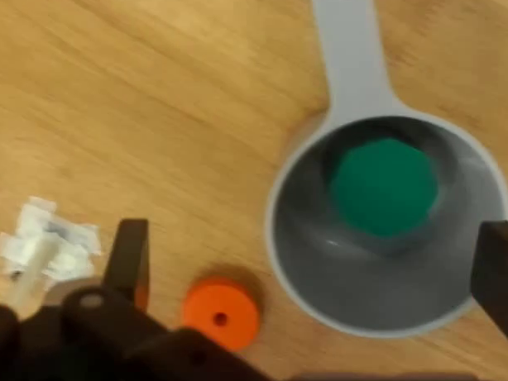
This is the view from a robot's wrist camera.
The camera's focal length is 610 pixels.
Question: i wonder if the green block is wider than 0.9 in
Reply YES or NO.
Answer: YES

